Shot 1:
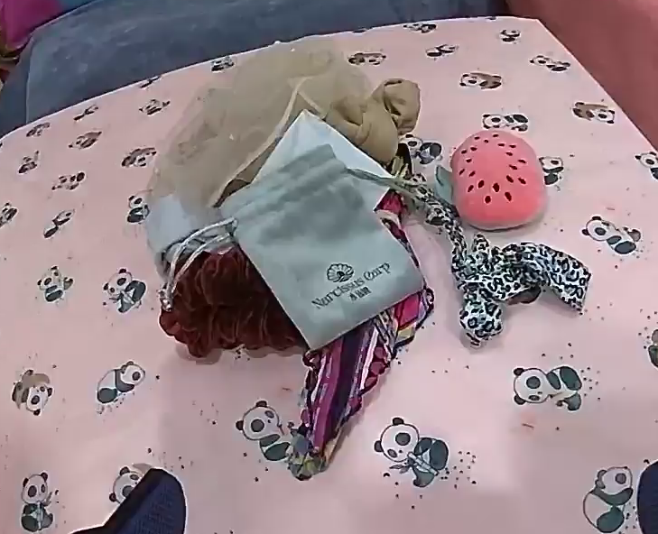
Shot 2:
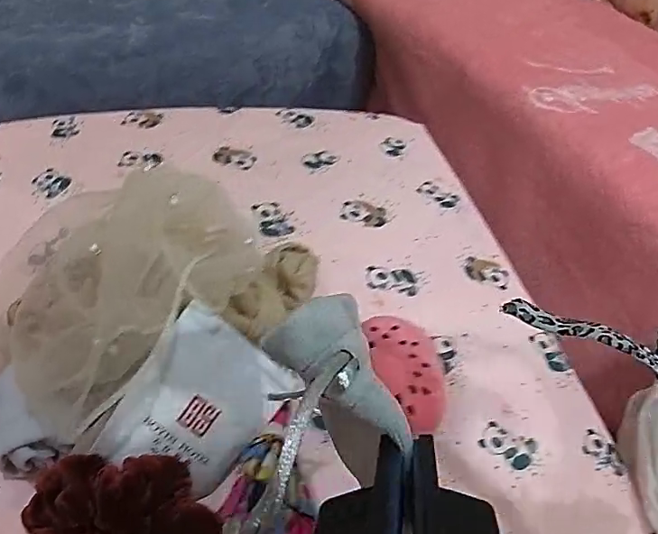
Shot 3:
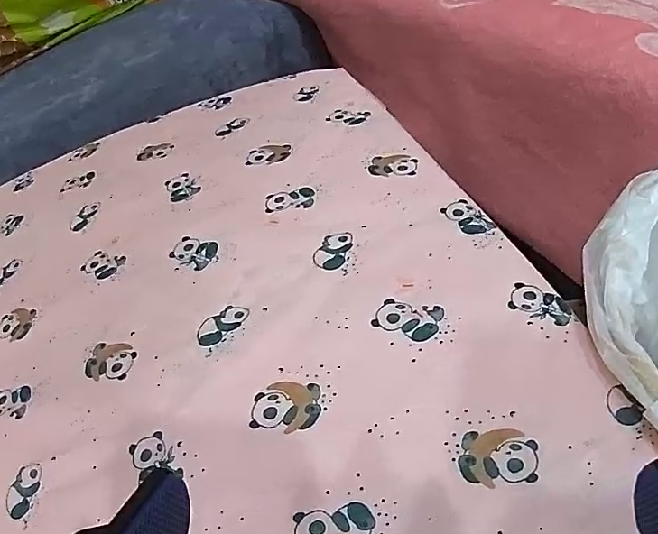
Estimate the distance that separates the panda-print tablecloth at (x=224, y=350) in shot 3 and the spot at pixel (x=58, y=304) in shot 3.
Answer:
approximately 143 mm
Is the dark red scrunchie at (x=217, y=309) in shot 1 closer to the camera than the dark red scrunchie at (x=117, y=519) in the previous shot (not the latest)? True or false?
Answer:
false
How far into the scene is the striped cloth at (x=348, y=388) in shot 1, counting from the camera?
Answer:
approximately 260 mm
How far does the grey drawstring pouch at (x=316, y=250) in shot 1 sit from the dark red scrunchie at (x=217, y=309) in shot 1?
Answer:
approximately 62 mm
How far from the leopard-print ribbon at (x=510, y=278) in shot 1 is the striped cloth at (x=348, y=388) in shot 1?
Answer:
approximately 100 mm
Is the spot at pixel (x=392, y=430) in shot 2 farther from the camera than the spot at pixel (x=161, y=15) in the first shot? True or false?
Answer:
false
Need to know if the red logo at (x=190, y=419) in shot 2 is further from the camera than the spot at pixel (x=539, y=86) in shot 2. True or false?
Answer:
false
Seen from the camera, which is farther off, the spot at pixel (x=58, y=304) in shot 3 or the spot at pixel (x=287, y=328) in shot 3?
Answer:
the spot at pixel (x=58, y=304) in shot 3
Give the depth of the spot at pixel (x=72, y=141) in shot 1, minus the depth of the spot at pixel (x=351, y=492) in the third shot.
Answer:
303 mm
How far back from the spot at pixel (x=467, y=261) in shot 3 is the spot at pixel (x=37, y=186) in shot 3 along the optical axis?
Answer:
approximately 173 mm
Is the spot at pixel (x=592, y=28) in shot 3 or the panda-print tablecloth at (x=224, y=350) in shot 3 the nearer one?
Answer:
the panda-print tablecloth at (x=224, y=350) in shot 3
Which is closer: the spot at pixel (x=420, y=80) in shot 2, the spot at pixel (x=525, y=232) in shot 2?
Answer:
the spot at pixel (x=525, y=232) in shot 2
